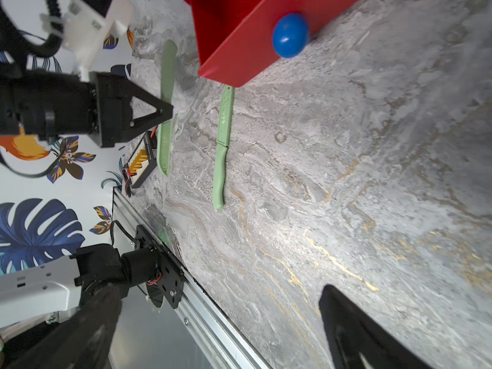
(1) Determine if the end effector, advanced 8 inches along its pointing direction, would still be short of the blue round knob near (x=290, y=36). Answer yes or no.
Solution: No.
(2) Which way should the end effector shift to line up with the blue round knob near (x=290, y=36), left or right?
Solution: Right.
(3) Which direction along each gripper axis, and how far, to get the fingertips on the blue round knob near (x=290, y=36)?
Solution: 2.2 inches to the right, 4.4 inches up, 5.4 inches forward.
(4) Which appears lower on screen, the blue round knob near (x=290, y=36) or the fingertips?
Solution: The fingertips.
